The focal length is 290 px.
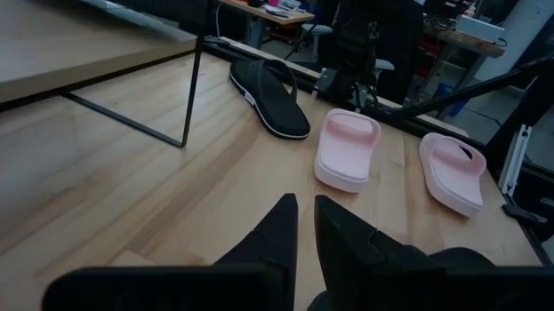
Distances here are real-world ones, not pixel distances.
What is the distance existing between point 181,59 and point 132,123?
319 mm

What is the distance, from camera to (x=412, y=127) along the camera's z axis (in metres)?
0.678

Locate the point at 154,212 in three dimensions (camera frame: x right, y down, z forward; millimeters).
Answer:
(-129, 60, 302)

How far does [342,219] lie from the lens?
82mm

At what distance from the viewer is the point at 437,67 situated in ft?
10.778

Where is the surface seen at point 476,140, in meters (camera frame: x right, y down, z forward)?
(0.489, -0.036, 0.696)

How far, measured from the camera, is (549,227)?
0.652m

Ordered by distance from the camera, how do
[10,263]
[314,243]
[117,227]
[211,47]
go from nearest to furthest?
1. [10,263]
2. [117,227]
3. [314,243]
4. [211,47]

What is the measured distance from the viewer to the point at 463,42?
7.047ft

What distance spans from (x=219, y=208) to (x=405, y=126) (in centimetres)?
52.5

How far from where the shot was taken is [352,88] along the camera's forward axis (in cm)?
69.6

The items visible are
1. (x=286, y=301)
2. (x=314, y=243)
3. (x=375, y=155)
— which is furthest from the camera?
(x=375, y=155)

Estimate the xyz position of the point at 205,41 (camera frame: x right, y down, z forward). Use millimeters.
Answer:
(-189, -304, 769)

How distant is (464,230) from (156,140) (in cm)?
47.0

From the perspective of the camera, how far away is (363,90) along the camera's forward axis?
0.724 m

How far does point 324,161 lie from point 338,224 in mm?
345

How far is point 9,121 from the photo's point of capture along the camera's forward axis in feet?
1.161

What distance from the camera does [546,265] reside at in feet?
1.331

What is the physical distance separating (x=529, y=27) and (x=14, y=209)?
5.505m

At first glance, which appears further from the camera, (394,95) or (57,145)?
(394,95)

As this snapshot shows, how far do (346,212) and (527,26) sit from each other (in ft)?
17.872

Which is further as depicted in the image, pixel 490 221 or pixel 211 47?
pixel 211 47

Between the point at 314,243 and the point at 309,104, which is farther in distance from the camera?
the point at 309,104
